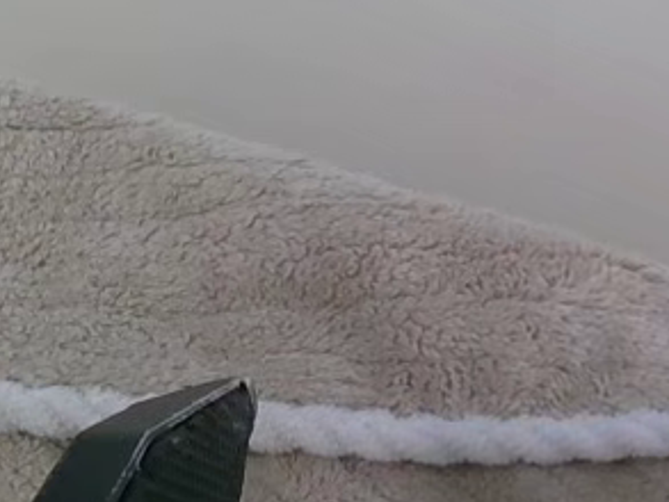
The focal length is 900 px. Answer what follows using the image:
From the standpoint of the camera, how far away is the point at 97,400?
133 mm

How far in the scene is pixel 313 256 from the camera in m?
0.14

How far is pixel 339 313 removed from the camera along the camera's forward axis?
14.0 centimetres

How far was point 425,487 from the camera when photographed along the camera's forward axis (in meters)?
0.13

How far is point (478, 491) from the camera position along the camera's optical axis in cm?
12.8

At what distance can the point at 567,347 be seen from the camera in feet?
0.43

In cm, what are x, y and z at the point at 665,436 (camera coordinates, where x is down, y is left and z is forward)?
(2.7, -4.8, 12.3)

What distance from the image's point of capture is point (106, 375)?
5.37 inches

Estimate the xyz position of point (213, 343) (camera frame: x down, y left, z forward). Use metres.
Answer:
(0.014, 0.018, 0.140)

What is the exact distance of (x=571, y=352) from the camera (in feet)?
0.43

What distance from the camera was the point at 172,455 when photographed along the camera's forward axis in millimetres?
79

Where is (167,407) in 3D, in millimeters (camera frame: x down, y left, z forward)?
(15, 16, 89)
